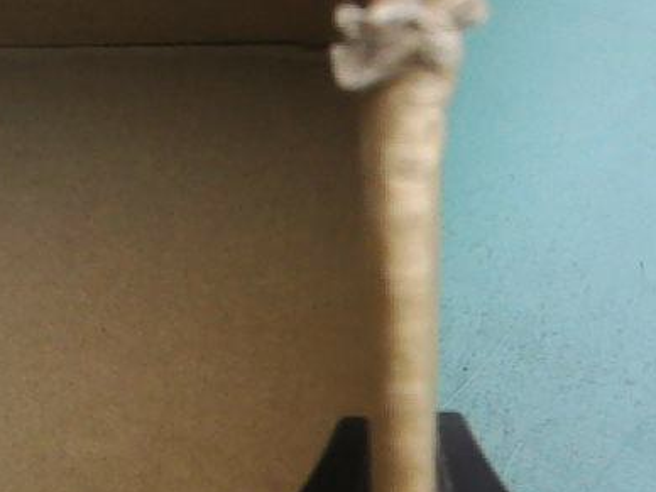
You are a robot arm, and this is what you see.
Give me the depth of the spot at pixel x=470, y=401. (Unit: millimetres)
442 mm

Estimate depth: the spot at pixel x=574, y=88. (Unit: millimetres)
520 mm

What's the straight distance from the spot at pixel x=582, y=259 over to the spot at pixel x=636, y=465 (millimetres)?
117 mm

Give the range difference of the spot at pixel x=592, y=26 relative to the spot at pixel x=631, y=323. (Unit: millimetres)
90 mm

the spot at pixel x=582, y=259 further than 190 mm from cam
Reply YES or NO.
YES

